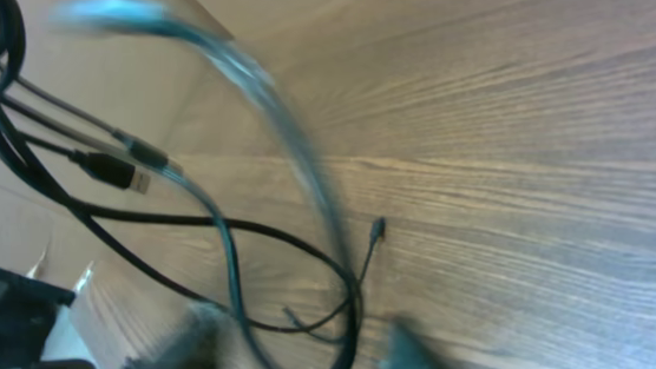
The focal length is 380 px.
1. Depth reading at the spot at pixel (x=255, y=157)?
Approximately 0.647 meters.
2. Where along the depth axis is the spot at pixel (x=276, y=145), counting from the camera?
Approximately 0.621 meters.
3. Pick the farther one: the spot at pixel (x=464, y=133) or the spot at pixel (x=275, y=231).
The spot at pixel (x=275, y=231).
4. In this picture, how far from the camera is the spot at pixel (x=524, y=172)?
Approximately 0.345 meters.
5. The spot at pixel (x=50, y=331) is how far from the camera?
Approximately 2.777 meters.
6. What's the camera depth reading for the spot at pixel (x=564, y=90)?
Approximately 0.361 meters.
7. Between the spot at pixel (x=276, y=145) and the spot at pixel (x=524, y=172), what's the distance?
Approximately 0.380 meters.
